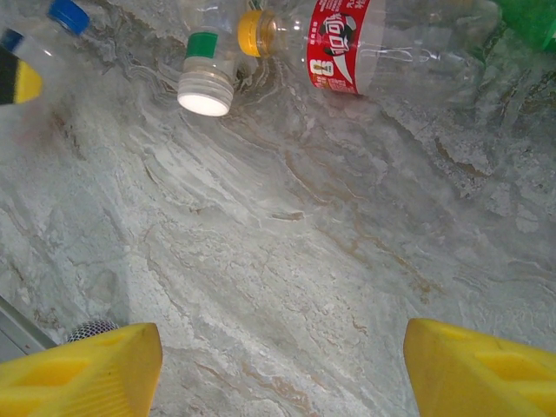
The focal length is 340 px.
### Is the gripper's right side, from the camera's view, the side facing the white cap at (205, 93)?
No.

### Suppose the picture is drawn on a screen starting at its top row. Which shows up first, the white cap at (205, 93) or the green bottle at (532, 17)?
The green bottle.

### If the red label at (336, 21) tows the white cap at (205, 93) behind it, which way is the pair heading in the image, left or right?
Right.

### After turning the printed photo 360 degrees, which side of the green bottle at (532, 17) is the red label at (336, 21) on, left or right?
Left.

